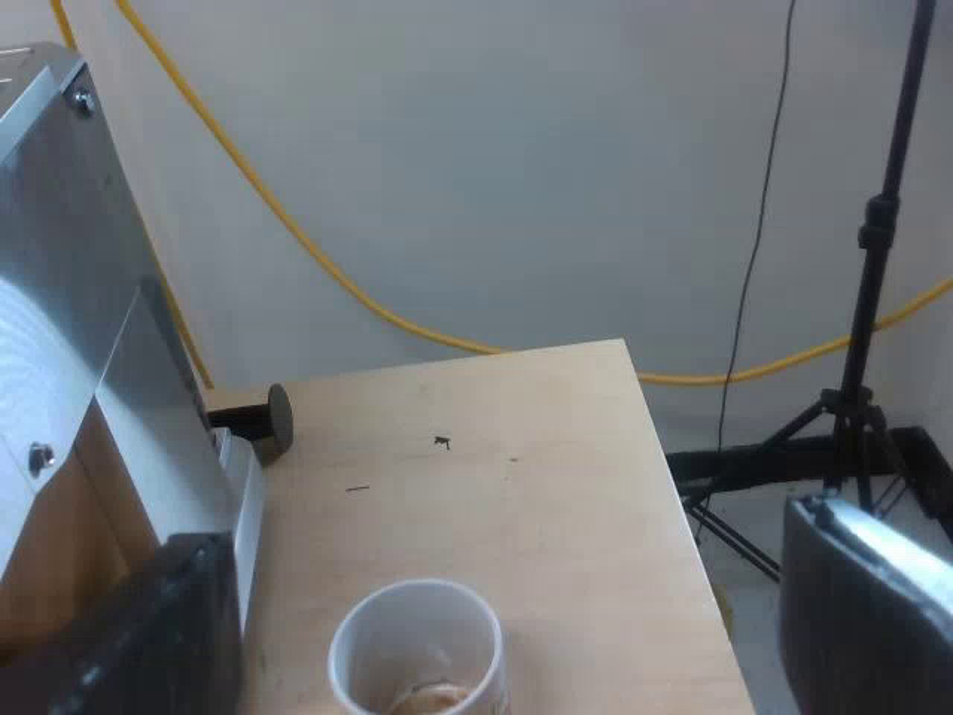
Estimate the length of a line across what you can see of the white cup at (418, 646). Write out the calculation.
Actual size ≈ 8.0 cm
Opposite edges: (331, 646), (504, 646)
Apparent size = 504 − 331 = 173 px
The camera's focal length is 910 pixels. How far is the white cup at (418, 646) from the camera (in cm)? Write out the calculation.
Depth = focal length × actual size ÷ apparent size = 910 × 8.0 ÷ 173 = 42.1 cm
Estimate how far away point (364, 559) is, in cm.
58.5
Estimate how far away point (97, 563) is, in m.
0.415
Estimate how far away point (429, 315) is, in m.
1.212
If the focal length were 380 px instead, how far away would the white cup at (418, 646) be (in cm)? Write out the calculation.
Depth = focal length × actual size ÷ apparent size = 380 × 8.0 ÷ 173 = 17.6 cm
